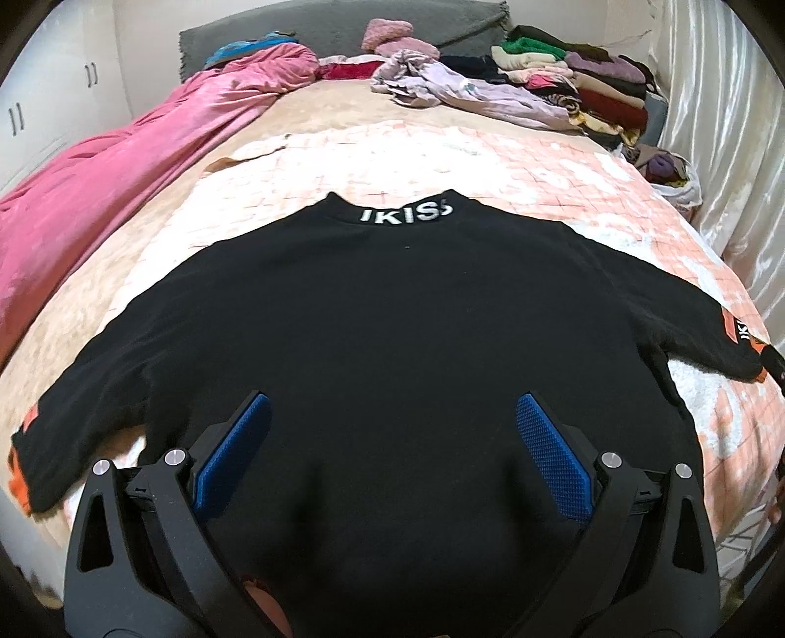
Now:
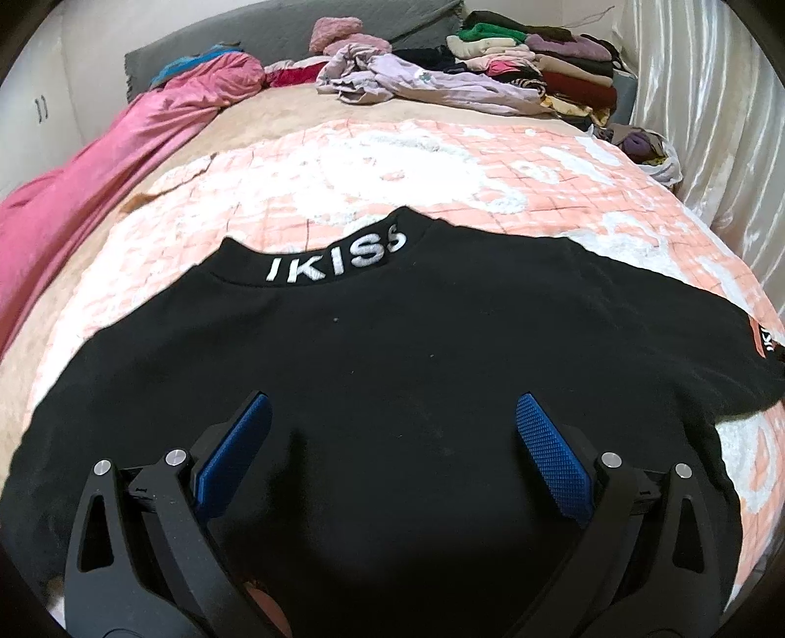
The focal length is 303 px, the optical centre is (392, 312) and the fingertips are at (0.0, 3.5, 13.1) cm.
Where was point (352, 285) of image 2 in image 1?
[418, 230]
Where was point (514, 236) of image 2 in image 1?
[524, 216]
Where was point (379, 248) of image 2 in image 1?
[436, 210]
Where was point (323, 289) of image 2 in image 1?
[398, 231]
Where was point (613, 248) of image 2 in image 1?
[599, 235]
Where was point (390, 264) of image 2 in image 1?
[442, 222]
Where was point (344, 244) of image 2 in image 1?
[413, 205]
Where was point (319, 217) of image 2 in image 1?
[390, 190]
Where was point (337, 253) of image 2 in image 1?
[409, 210]
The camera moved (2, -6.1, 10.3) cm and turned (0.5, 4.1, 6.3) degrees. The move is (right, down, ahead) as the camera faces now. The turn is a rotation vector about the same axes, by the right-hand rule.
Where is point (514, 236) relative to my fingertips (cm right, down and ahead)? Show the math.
In image 1: (524, 216)
Lens distortion: too large to triangulate
Depth ≈ 21.4 cm
Right of the camera ≈ 9.4 cm
Down from the camera ≈ -5.9 cm
Offset = (right, down, depth) - fingertips = (9.4, -5.9, 21.4) - (0.0, 3.5, 13.1) = (9.4, -9.4, 8.3) cm
Would the fingertips close on that exact spot? no
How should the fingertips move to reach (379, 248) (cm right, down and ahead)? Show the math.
In image 1: (436, 210)
Lens distortion: too large to triangulate
Depth ≈ 18.8 cm
Right of the camera = (x - centre x) * depth / focal length = (379 - 392) * 18.8 / 303 = -0.8 cm
Down from the camera = (y - centre y) * depth / focal length = (248 - 312) * 18.8 / 303 = -4.0 cm
Offset = (right, down, depth) - fingertips = (-0.8, -4.0, 18.8) - (0.0, 3.5, 13.1) = (-0.8, -7.5, 5.7) cm
Would the fingertips close on that exact spot? no
